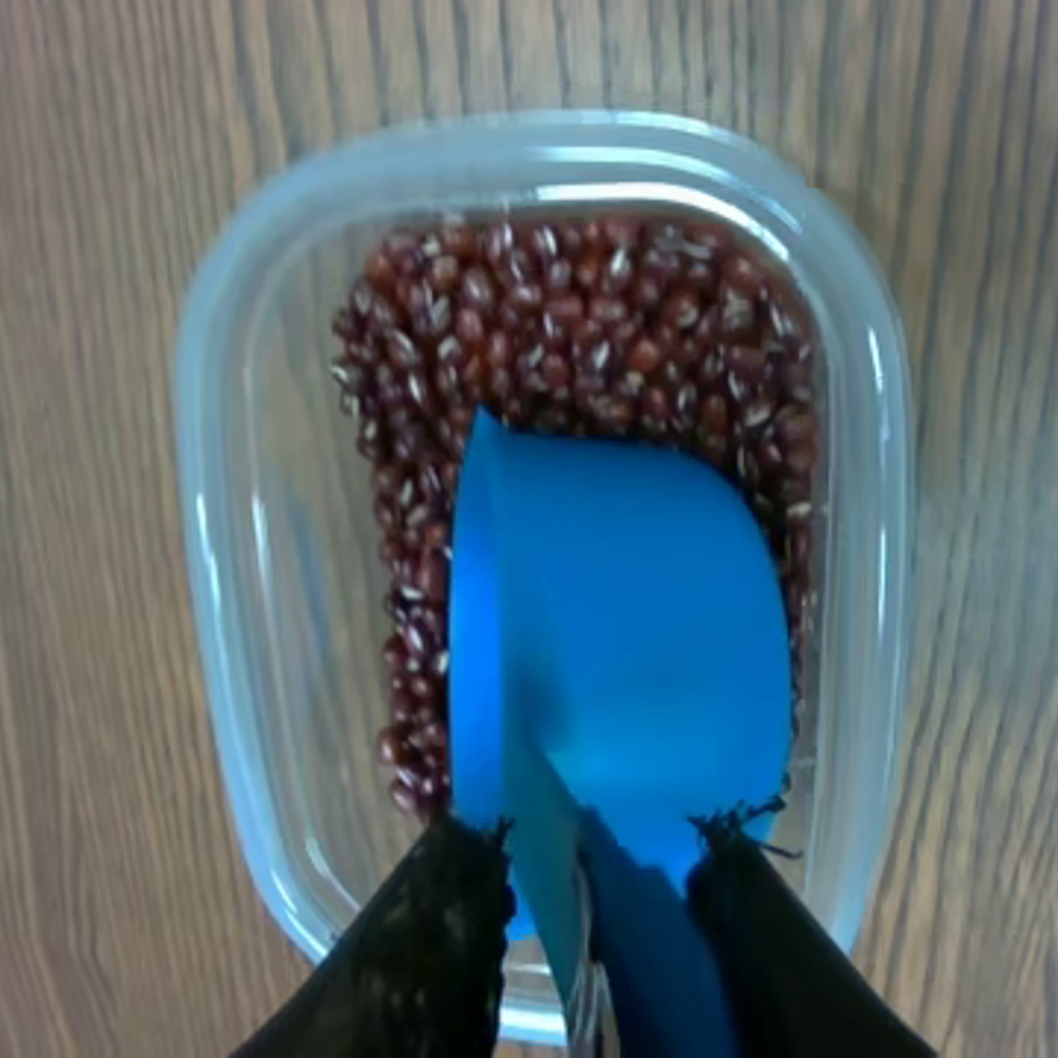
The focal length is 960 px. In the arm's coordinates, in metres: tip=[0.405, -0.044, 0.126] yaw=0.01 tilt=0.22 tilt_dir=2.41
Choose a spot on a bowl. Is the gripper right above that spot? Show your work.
Bowl: at (307, 512)
Going straight down, the gripper lands at: (703, 517)
Error right in the picture ≈ -0.099 m
Error up in the picture ≈ -0.004 m
Picture right, in the arm's axes = (cos(yaw), sin(yaw)) = (cos(0.01), sin(0.01)) = (1.000, 0.010)
Picture up, in the arm's axes = (-sin(yaw), cos(yaw)) = (-0.010, 1.000)
Move = error right × picture right + error up × picture up = -0.099 × (1.000, 0.010) + (-0.004) × (-0.010, 1.000) = (-0.099, -0.005) m
Target = tip + move = (0.405, -0.044) + (-0.099, -0.005) = (0.306, -0.049) m
Length of the move = √((-0.099)² + (-0.005)²) = 0.099 m
Lined up (within 0.02 m)? 0.099 ≥ 0.02, so no
